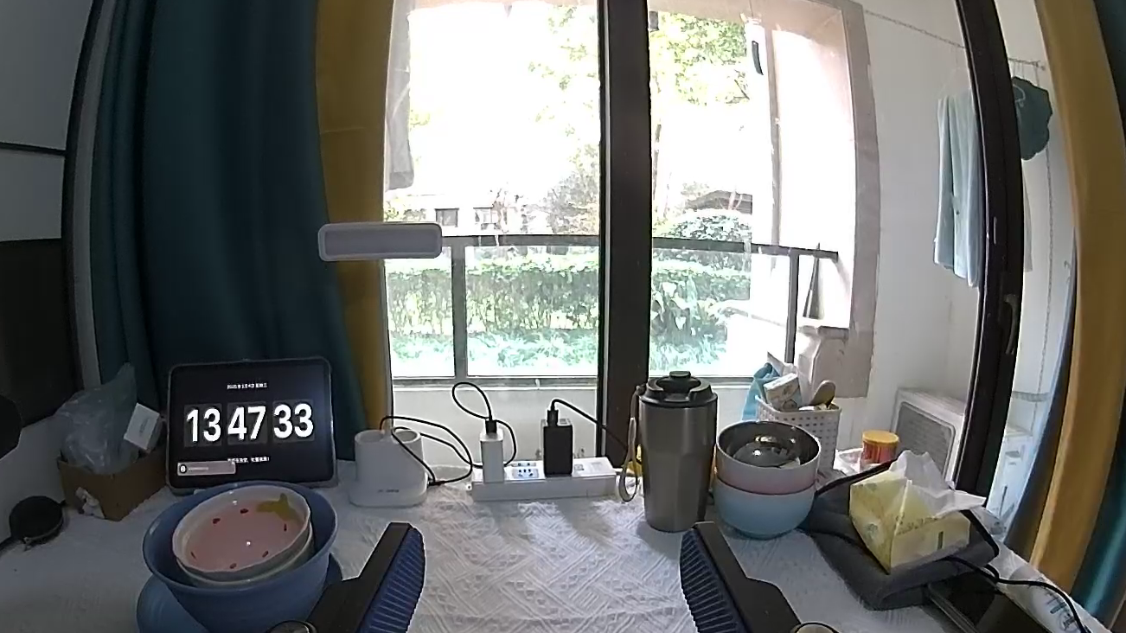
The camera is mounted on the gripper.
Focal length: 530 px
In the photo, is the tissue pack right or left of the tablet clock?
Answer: right
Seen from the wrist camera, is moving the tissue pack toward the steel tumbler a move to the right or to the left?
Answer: left
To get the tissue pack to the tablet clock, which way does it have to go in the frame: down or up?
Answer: up
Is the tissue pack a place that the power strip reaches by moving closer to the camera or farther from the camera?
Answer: closer
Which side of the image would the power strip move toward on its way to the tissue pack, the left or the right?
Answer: right
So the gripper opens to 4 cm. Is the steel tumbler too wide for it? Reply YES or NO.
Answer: YES
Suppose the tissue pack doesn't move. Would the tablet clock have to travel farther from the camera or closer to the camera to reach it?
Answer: closer
